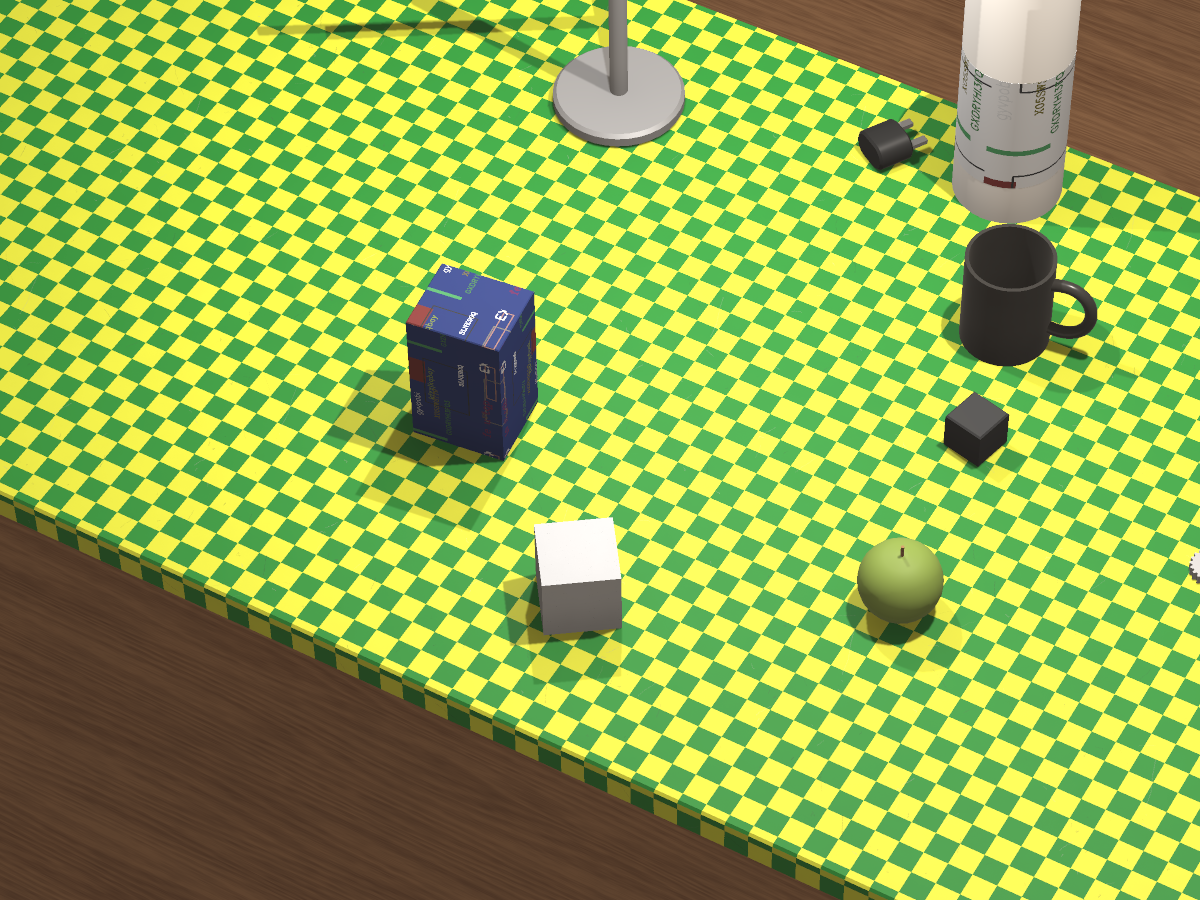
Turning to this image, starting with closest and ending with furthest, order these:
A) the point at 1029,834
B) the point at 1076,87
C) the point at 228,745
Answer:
the point at 1029,834, the point at 228,745, the point at 1076,87

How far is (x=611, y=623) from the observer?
10.063ft

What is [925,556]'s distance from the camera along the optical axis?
119.81 inches

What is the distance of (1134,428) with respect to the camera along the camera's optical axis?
319.1 cm

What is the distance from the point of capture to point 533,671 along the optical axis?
304.8 cm

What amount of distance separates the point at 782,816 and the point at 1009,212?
60.5 cm

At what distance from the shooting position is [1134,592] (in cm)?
308.8

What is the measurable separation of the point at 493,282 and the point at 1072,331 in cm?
45.2

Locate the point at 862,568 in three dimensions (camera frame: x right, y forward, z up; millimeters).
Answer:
(191, 3051, -86)

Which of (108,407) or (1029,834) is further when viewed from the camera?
(108,407)

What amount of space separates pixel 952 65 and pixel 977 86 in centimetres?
123.9

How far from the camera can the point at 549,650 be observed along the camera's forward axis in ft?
10.040

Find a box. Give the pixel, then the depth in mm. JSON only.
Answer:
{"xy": [472, 361], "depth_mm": 3103}

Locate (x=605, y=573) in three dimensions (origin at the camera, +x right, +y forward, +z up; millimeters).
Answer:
(4, 3032, -89)

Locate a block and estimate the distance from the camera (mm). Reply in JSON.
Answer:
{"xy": [976, 429], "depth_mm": 3147}

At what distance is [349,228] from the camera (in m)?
3.336

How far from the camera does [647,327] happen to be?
128.50 inches

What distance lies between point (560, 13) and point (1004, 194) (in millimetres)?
429

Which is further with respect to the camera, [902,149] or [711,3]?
[711,3]
